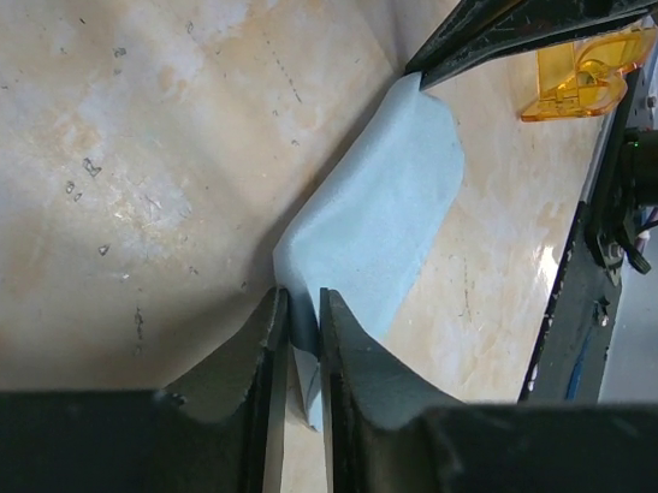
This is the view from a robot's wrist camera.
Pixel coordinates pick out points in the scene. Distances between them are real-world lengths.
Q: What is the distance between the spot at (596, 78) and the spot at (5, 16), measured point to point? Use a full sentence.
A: distance from the spot at (596, 78) to the spot at (5, 16) is roughly 12.1 inches
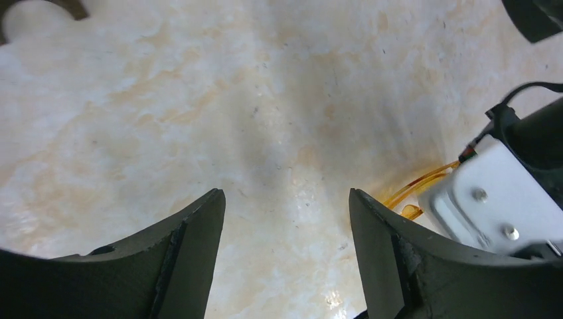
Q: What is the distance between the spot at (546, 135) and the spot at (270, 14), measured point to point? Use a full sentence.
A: distance from the spot at (546, 135) to the spot at (270, 14) is roughly 8.5 inches
